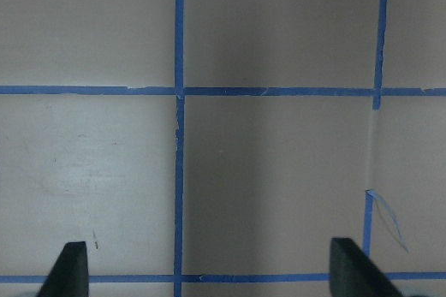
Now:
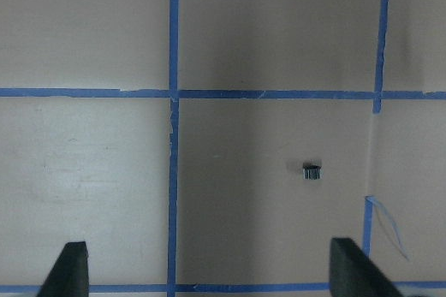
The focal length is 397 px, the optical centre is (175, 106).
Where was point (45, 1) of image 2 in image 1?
[55, 1]
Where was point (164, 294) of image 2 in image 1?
[171, 284]
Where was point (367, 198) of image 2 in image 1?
[368, 191]
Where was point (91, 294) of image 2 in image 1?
[98, 286]
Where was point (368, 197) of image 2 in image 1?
[368, 190]
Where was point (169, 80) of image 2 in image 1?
[174, 78]
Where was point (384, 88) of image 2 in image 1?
[384, 85]
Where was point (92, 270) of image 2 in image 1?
[101, 261]
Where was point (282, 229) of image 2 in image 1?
[284, 222]
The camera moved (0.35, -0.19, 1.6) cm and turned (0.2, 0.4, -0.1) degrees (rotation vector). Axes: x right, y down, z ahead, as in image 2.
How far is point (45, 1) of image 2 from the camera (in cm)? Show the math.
Match in image 1: (55, 1)
Lens distortion: small
Without the rotation = (55, 1) rotated by (-0.2, -0.4, 0.1) degrees = (52, 2)
Parallax in x = 52 - 45 = 7 px, too small to triangulate
Depth ≈ 44.7 cm
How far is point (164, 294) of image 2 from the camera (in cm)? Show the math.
Match in image 1: (171, 284)
Lens distortion: small
Without the rotation = (171, 284) rotated by (-0.2, -0.4, 0.1) degrees = (168, 286)
Parallax in y = 286 - 294 = -8 px, too small to triangulate
Depth ≈ 49.2 cm
